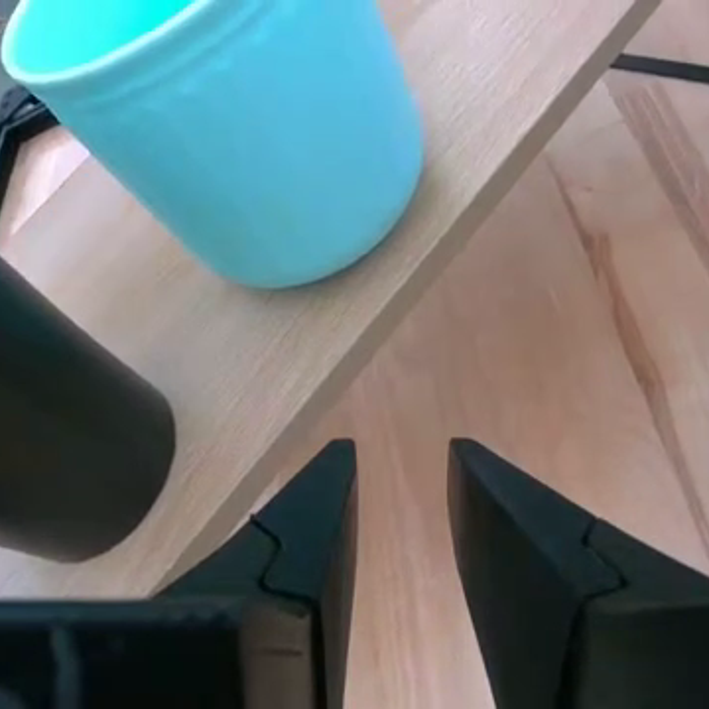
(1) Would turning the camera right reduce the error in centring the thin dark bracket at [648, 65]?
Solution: yes
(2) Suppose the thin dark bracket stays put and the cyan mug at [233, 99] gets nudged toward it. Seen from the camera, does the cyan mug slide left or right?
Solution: right
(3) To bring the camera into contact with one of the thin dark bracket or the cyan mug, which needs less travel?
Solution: the cyan mug
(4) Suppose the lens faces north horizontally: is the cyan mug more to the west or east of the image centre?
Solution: west
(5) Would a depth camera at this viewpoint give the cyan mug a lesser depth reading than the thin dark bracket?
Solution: yes
